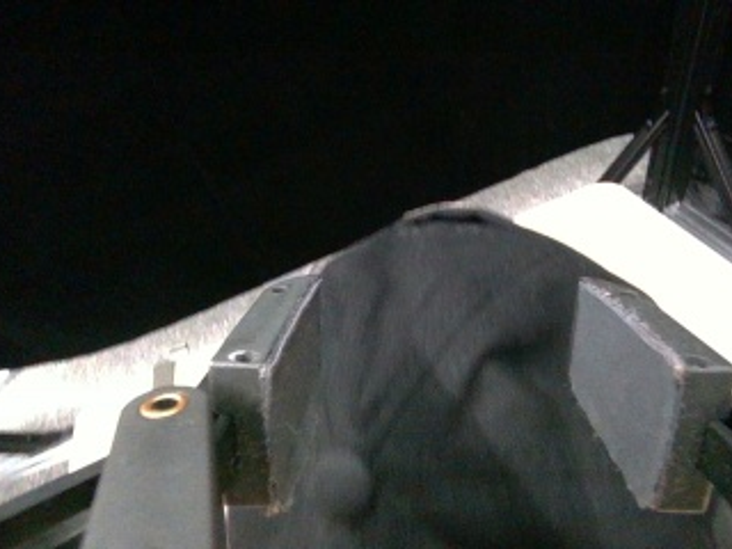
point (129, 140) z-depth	0.968 metres
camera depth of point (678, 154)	1.255 metres
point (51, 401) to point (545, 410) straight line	1.605 metres
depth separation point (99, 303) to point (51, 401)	0.201 metres
